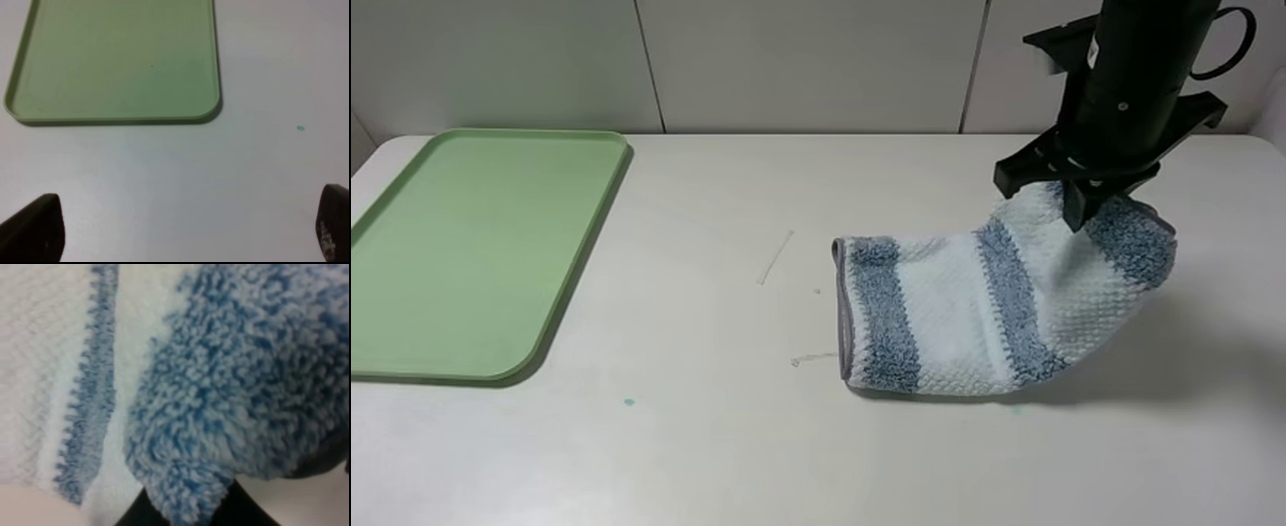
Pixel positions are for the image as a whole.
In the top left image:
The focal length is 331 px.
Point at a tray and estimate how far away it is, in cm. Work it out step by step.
Location: (115, 60)
Opposite edges: (14, 63), (218, 63)
Span in the image = 218 - 14 = 204 px
Physical span ≈ 26.8 cm
Depth = focal length * physical span / span in the image = 331 * 26.8 / 204 = 43.5 cm
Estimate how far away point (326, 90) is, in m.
0.42
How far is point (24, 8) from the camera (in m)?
0.50
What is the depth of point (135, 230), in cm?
34.2
